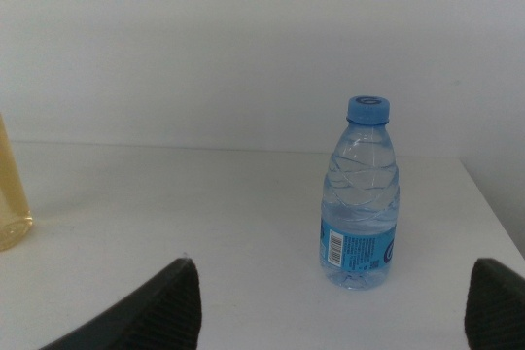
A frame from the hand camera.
The straight-line distance between the gripper tips and the blue cap is 22.7 cm.
The z-distance from the camera to the yellow tea bottle is 43.0 cm.
Relative to the jaws, the side-to-side position of the yellow tea bottle is 29.4 cm left.
